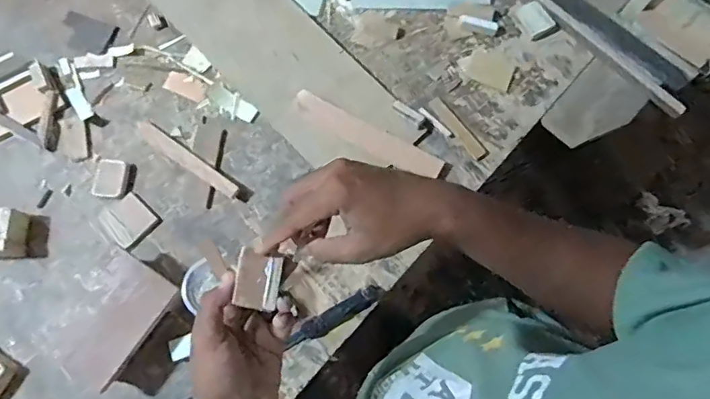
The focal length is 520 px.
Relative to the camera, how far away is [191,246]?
0.719 meters

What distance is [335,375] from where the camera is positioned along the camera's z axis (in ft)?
4.793

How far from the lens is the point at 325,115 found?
2.427 ft

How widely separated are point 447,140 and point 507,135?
9.2 cm

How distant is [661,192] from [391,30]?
120.2 centimetres

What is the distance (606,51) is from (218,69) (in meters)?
0.585

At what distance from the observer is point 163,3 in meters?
0.805

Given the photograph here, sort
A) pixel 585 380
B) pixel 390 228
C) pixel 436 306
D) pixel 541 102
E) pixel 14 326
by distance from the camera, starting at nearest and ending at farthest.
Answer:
pixel 585 380
pixel 390 228
pixel 14 326
pixel 541 102
pixel 436 306

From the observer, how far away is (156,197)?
73.3 cm

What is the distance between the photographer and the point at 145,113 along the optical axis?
30.29 inches

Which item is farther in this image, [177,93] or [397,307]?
[397,307]

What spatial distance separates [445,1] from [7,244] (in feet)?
2.368

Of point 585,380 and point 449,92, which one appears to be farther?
point 449,92

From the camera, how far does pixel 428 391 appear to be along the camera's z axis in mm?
412

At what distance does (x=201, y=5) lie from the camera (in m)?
0.798

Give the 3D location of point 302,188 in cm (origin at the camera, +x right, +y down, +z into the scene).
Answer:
(-4.0, -0.9, 40.4)

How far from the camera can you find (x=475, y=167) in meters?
0.752

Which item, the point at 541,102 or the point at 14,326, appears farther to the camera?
the point at 541,102

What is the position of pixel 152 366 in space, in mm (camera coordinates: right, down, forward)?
(-259, 215, 670)

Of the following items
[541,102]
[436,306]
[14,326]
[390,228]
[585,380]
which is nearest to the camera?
[585,380]

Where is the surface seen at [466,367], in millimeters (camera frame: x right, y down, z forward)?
(88, 132, 411)

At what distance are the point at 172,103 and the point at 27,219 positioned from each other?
25.2 centimetres

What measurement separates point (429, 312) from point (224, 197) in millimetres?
901
